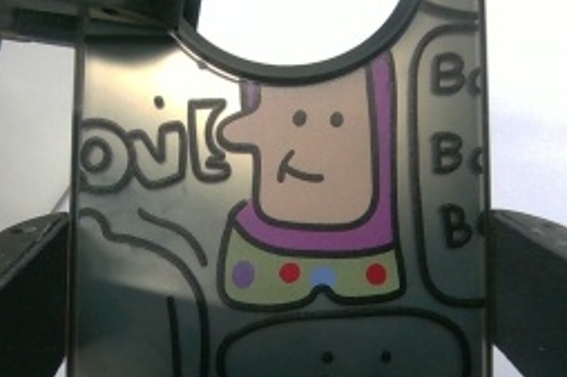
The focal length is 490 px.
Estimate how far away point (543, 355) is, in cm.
7.9
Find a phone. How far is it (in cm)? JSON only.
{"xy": [280, 349], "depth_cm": 8.8}
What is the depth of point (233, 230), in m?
0.098
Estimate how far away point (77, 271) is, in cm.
8.9
